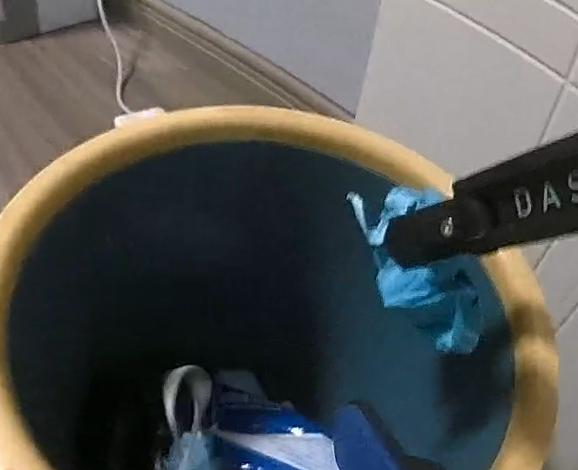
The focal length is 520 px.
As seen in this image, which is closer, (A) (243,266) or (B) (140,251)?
(B) (140,251)

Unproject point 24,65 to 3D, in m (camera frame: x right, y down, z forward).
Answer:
(-0.464, -0.324, 0.825)

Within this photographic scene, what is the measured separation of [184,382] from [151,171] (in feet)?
0.472

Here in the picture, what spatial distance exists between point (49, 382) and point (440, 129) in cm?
33.7

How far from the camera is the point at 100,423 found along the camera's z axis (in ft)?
0.977

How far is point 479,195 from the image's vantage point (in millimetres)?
112

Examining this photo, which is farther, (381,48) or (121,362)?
(381,48)

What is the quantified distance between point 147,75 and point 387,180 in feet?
2.174

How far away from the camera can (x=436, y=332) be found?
19.1cm

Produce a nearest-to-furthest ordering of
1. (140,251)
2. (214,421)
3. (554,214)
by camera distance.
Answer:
(554,214)
(140,251)
(214,421)

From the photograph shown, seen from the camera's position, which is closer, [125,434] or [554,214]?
[554,214]

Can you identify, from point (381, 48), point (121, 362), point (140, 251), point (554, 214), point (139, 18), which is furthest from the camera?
point (139, 18)

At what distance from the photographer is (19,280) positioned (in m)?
0.196

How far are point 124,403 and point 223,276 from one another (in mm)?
108

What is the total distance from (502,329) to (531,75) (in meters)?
0.185

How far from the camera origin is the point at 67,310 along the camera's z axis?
24.8cm

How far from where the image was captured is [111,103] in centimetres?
75.8

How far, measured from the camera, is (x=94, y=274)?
0.264 m

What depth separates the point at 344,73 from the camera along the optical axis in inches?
26.08

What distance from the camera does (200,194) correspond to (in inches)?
11.81

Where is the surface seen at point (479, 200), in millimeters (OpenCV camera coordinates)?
(44, -8, 113)

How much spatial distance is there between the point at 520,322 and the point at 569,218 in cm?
15.2

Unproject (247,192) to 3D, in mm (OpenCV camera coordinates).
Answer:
(-24, -26, 312)
